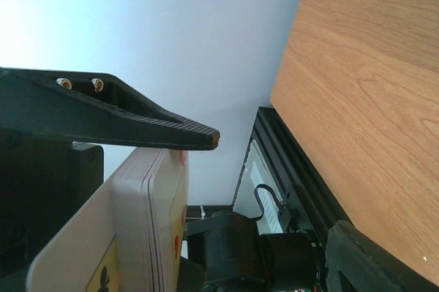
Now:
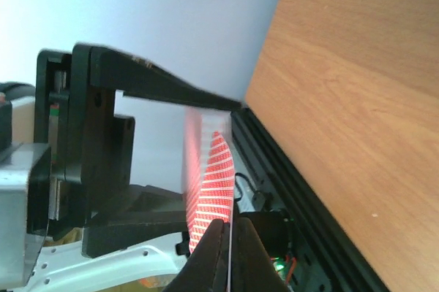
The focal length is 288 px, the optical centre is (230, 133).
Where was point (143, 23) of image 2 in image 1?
[155, 24]
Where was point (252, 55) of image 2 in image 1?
[277, 50]
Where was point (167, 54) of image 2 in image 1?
[183, 55]
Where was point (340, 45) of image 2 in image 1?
[377, 35]
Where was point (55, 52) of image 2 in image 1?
moved
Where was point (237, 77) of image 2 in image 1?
[262, 75]
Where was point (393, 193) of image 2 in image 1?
out of view
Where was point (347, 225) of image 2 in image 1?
hidden
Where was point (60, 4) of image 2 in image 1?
[69, 11]
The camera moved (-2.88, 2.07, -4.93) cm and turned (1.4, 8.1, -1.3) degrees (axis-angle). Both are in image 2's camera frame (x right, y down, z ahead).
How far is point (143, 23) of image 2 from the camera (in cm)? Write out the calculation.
Match in image 1: (155, 24)
Lens distortion: small
With the camera's turn undone = (155, 24) rotated by (-1.4, -8.1, 1.3) degrees = (113, 25)
Parallax in x = 113 − 143 = -30 px
Pixels from centre = 113 − 230 = -117 px
Depth = (focal length × move right − pixels from centre × move ahead) / parallax = (288 × (-2.88) − (-117) × (-4.93)) / (-30) = (-829.44 − 576.81) / (-30) = -1406.25 / (-30) = 46.9 cm
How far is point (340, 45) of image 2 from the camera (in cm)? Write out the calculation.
Match in image 1: (377, 35)
Lens distortion: small
With the camera's turn undone = (377, 35) rotated by (-1.4, -8.1, 1.3) degrees = (330, 51)
Parallax in x = 330 − 340 = -10 px
Pixels from centre = 330 − 230 = 100 px
Depth = (focal length × move right − pixels from centre × move ahead) / parallax = (288 × (-2.88) − 100 × (-4.93)) / (-10) = (-829.44 − (-493)) / (-10) = -336.44 / (-10) = 33.6 cm
